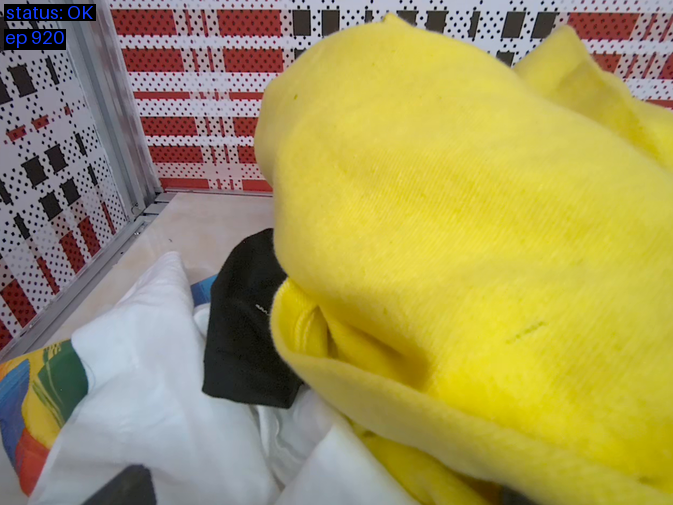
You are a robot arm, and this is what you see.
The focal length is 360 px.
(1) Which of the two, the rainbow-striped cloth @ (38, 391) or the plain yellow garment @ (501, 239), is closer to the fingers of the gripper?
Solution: Of the rainbow-striped cloth @ (38, 391) and the plain yellow garment @ (501, 239), the one with less distance to the fingertips is the plain yellow garment.
